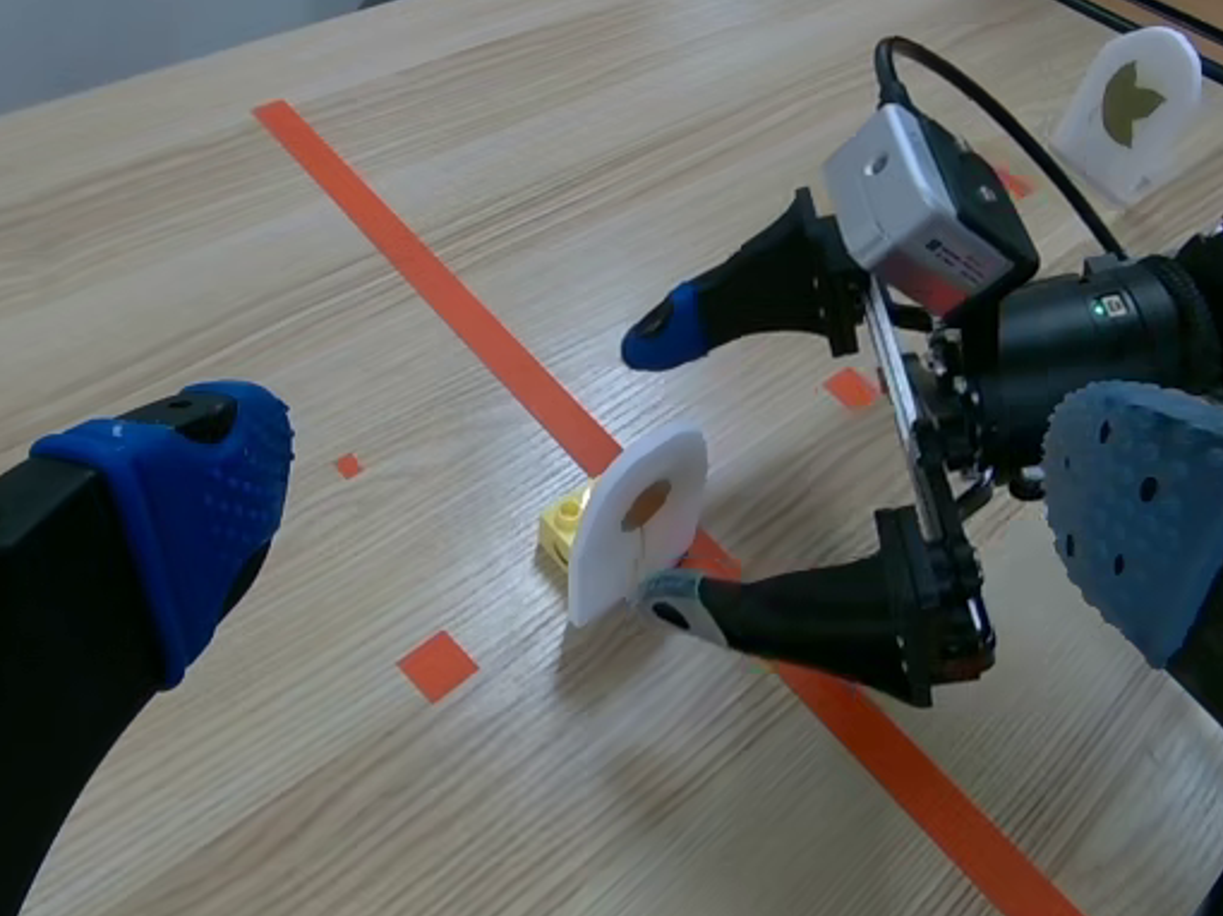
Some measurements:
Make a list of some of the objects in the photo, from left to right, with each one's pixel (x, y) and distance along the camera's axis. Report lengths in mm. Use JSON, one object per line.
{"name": "yellow toy block", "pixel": [559, 521], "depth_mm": 337}
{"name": "white rounded card", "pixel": [639, 521], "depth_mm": 302}
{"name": "white rounded card", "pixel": [1123, 125], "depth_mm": 510}

